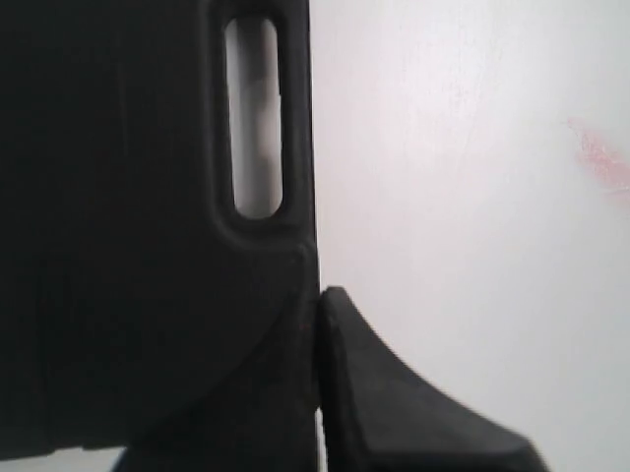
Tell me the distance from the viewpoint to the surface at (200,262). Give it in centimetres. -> 20.0 cm
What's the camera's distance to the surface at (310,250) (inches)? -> 8.3 in
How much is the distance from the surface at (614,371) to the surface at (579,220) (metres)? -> 0.100 m
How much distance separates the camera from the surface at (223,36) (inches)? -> 7.7 in
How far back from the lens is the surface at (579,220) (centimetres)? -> 29.0 cm
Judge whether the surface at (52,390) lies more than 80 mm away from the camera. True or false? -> True
